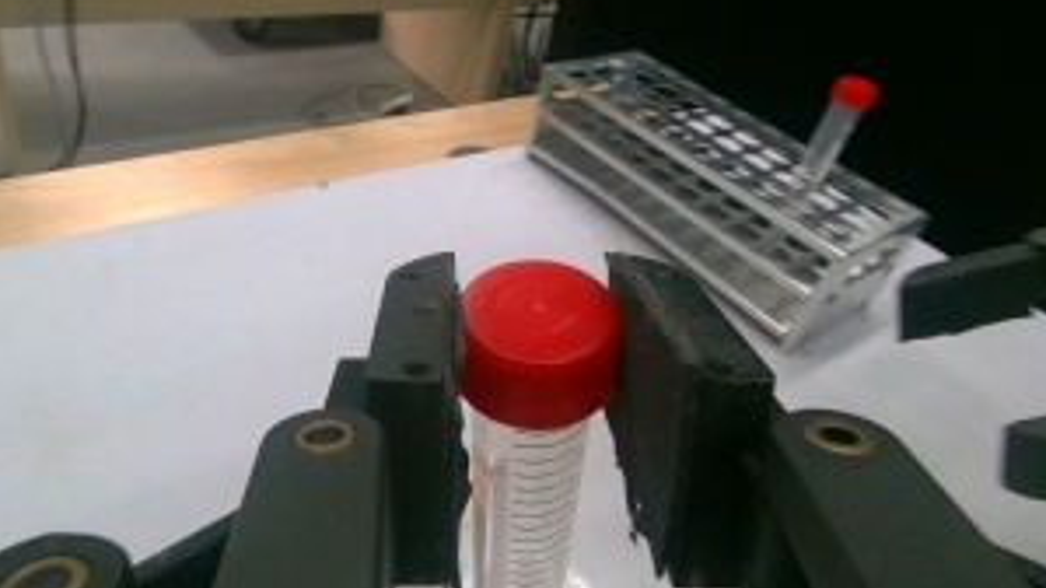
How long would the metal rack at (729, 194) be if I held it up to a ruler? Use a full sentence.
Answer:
The span of the metal rack at (729, 194) along its longest direction is 24.8 cm.
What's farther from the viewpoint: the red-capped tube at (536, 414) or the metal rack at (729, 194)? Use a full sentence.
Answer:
Given the red-capped tube at (536, 414) and the metal rack at (729, 194), the farther one from the lens is the metal rack.
